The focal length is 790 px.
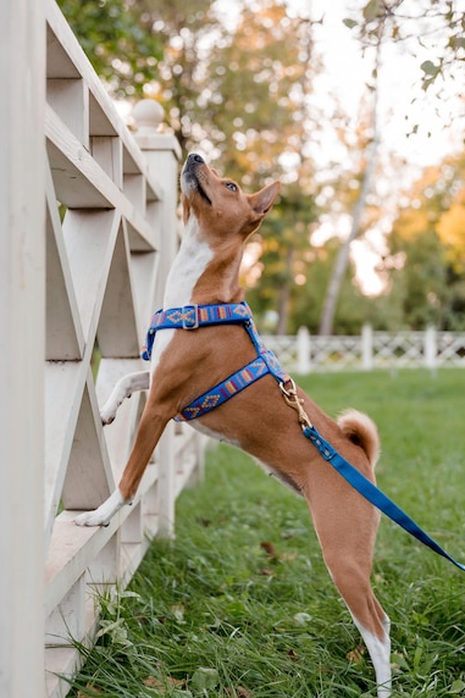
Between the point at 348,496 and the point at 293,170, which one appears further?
the point at 293,170

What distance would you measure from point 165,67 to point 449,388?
8141 mm

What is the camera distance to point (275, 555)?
156 inches

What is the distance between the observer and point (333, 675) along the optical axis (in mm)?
2390

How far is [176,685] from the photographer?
2241 millimetres

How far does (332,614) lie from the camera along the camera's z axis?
291 centimetres

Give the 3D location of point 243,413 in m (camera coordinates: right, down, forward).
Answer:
(0.04, 0.21, 2.54)

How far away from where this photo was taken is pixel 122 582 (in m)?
2.90

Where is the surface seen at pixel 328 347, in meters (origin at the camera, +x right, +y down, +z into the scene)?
(2.95, -0.06, 24.12)

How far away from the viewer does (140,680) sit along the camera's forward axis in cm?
224

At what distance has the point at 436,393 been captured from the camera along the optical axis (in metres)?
14.4

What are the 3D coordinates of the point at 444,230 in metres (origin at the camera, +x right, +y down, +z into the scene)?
(9.15, -5.12, 34.02)

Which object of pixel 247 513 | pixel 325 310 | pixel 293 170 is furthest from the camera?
pixel 325 310

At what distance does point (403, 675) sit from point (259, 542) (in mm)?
1972

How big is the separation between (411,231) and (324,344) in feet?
37.8

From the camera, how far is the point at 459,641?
271 centimetres

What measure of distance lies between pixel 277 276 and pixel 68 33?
78.1ft

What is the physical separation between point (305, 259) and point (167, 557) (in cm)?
3059

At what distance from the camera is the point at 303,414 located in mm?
2541

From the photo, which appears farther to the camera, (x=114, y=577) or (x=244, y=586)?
(x=244, y=586)

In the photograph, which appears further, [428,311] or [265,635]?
[428,311]

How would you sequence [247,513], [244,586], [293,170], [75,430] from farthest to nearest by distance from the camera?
[293,170], [247,513], [244,586], [75,430]

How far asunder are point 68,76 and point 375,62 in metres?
1.72
